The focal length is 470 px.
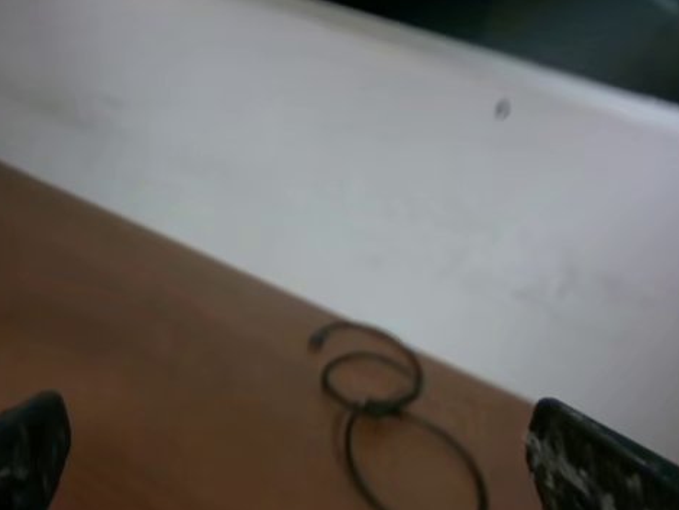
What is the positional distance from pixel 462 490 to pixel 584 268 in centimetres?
30.7

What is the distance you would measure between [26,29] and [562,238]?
0.832m

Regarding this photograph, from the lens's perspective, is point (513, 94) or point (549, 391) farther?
point (549, 391)

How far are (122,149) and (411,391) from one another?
0.553 meters

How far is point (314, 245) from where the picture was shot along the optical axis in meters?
0.670

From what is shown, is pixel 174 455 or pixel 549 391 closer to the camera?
pixel 174 455

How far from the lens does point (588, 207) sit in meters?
0.573

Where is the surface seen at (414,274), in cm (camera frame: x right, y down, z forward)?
(10.0, 2.6, 64.6)

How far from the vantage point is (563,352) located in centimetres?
62.7

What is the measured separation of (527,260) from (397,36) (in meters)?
0.318

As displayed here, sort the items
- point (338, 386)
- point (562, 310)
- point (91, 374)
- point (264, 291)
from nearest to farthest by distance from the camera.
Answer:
point (91, 374) < point (338, 386) < point (562, 310) < point (264, 291)

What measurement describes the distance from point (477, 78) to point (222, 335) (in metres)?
0.425

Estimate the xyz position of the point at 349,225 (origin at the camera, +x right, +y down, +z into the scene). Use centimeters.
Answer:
(1.3, -4.1, 65.0)

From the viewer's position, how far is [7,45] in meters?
0.706

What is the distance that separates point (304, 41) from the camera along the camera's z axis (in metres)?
0.598

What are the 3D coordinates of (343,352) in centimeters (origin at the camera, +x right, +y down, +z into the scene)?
(0.4, 12.4, 60.1)

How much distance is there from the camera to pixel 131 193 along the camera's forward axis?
72.3 centimetres

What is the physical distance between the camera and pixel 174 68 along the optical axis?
2.131 ft

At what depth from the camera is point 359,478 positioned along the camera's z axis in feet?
1.377

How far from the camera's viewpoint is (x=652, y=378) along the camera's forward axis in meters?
0.609

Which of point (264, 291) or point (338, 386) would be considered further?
point (264, 291)

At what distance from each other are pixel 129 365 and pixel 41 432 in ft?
1.310

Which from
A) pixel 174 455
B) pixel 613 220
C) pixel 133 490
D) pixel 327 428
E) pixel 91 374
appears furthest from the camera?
pixel 613 220
